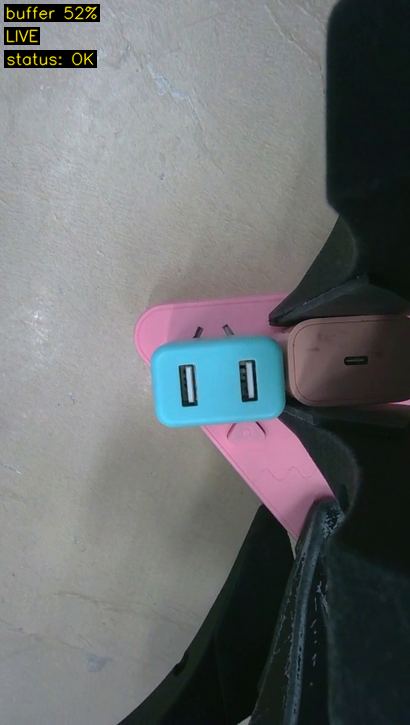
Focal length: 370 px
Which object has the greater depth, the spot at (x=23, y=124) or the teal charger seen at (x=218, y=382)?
The spot at (x=23, y=124) is deeper.
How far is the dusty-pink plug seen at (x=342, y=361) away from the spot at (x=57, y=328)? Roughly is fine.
~14 cm
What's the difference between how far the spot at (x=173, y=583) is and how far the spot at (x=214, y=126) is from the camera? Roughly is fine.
7 cm, approximately.
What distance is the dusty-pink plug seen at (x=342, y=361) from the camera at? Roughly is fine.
Looks like 11 cm.
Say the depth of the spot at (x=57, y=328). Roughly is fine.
It's roughly 18 cm from the lens.
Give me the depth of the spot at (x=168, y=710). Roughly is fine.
Its depth is about 14 cm.
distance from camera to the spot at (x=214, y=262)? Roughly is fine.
I'd say 18 cm.
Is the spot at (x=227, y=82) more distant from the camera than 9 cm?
Yes
